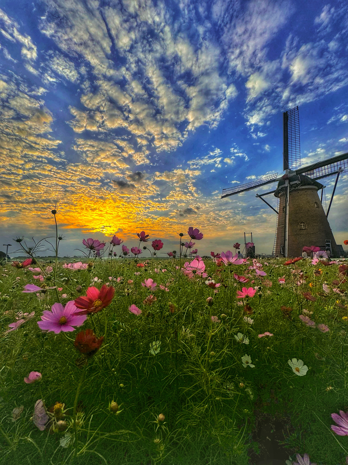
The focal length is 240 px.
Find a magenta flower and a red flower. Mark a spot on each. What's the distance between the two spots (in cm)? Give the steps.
Magenta flower: at (61, 318), depth ≈ 38.4 cm
Red flower: at (94, 300), depth ≈ 36.9 cm
Difference in the image plane ≈ 6.8 cm
Depth difference = 38.4 − 36.9 = 1.5 cm
Distance = √(difference in the image plane² + depth difference²) = √(6.8² + 1.5²) = 7.0 cm
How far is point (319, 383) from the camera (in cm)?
51.8
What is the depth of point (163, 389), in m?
0.46
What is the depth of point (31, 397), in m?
0.45
